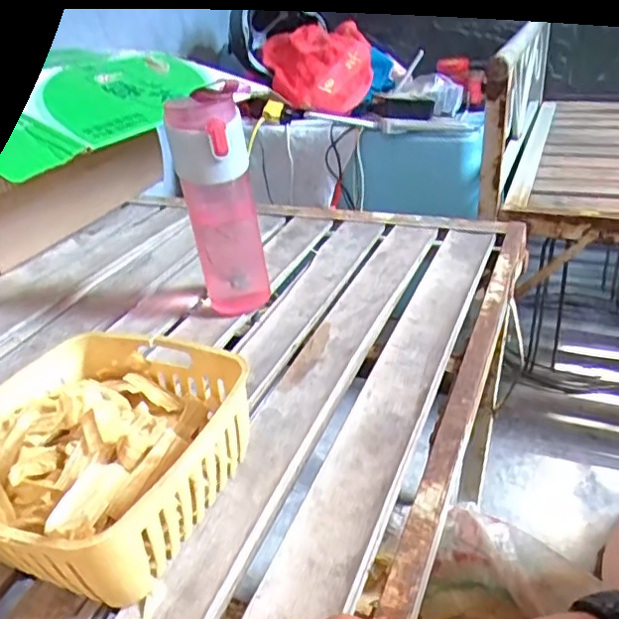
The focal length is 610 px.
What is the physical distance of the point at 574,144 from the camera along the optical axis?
1178mm

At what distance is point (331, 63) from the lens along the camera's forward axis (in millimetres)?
1252

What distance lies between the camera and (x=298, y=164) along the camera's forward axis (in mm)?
1284

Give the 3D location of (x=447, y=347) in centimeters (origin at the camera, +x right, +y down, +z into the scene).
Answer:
(12.9, 3.6, 57.1)

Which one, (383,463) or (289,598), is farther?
(383,463)

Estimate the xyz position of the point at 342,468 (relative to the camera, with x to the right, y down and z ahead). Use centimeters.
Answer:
(2.5, 11.9, 45.6)

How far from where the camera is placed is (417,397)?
518mm

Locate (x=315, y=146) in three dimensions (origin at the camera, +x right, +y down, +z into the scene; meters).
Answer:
(0.013, -0.332, 1.245)

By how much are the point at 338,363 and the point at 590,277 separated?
1186 millimetres

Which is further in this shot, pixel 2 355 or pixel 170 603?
pixel 2 355

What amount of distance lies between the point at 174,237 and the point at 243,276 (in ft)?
0.788

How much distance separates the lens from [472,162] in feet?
3.568

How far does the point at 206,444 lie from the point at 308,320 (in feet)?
0.839

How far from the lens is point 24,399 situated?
47.5 centimetres

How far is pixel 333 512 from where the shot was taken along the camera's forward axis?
1.393 ft

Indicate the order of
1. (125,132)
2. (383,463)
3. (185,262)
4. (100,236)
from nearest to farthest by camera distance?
(383,463)
(125,132)
(185,262)
(100,236)

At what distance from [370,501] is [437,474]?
59 millimetres

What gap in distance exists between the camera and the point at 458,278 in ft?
2.231

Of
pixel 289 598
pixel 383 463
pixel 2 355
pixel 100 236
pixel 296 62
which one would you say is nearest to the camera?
pixel 289 598

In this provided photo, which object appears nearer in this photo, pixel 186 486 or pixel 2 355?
pixel 186 486

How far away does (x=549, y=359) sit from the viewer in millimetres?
1208

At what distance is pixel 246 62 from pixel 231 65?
92 mm

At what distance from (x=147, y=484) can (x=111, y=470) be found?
24 mm
